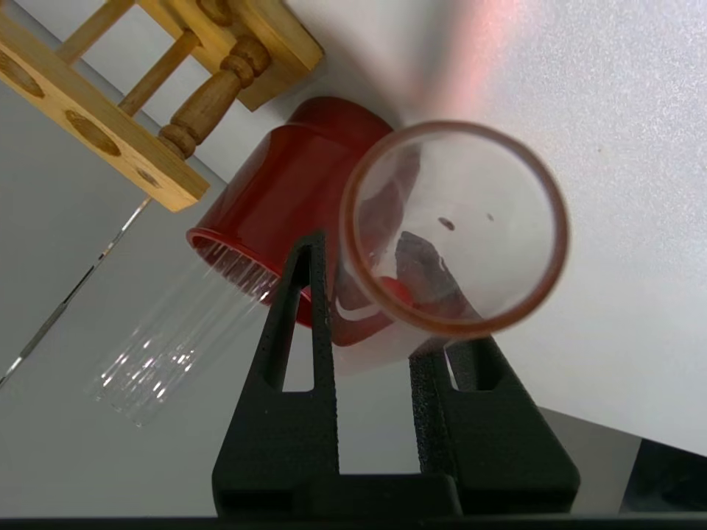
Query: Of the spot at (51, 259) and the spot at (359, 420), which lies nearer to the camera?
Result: The spot at (51, 259).
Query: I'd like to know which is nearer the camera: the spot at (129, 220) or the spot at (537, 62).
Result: The spot at (537, 62).
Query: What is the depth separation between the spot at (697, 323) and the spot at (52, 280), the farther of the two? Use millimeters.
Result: 99mm.
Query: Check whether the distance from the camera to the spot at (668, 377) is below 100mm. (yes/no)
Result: No.
